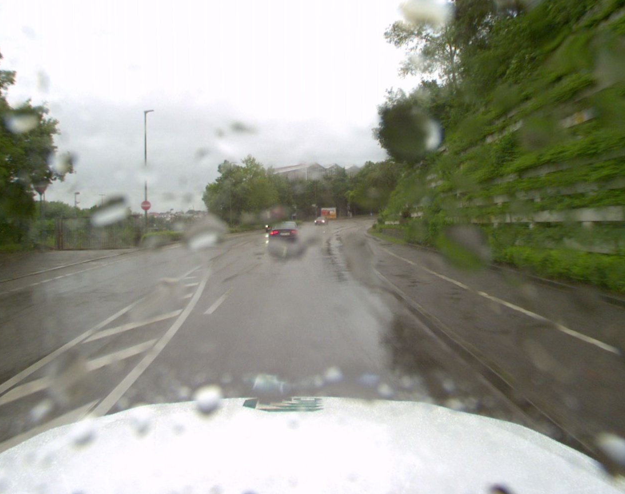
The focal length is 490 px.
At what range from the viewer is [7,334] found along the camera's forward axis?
5917 millimetres

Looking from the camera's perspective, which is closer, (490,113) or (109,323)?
(109,323)

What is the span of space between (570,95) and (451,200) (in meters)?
8.14

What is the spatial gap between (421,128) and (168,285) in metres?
26.0

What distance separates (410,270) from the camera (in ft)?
40.8

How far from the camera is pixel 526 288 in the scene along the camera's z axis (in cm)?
885

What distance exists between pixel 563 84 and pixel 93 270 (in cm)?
1331

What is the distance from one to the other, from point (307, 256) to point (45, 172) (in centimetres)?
1125

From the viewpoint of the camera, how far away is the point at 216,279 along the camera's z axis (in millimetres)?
11451

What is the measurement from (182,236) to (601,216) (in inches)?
1093

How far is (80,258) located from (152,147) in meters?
13.8

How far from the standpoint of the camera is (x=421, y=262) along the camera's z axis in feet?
45.7

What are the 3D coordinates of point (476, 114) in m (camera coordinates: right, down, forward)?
(6.64, -5.46, 20.29)

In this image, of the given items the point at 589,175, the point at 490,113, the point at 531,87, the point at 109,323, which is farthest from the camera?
the point at 490,113

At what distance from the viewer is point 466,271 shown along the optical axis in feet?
38.2

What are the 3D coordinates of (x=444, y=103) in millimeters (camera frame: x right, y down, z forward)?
(7784, -8622, 29476)

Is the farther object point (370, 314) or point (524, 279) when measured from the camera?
point (524, 279)

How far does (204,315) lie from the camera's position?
731 centimetres

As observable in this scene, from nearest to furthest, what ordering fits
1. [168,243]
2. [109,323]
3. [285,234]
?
[109,323]
[285,234]
[168,243]

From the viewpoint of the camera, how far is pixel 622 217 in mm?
9032

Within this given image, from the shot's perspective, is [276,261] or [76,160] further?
[276,261]

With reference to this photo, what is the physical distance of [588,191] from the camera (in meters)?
10.0

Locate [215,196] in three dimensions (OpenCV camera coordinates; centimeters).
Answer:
(-1154, -593, 5579)
